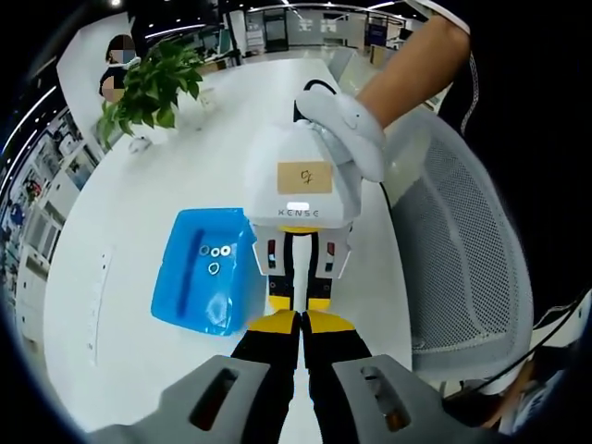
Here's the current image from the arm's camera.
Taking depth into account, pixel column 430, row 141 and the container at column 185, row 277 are 46.5 cm apart.
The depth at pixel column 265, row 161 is 9.4 cm.
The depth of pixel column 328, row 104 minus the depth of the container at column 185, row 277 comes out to -17.0 cm.
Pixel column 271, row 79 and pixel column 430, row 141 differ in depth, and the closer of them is pixel column 430, row 141.
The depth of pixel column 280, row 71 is 88.0 cm.
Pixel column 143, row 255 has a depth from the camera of 27.9 cm.
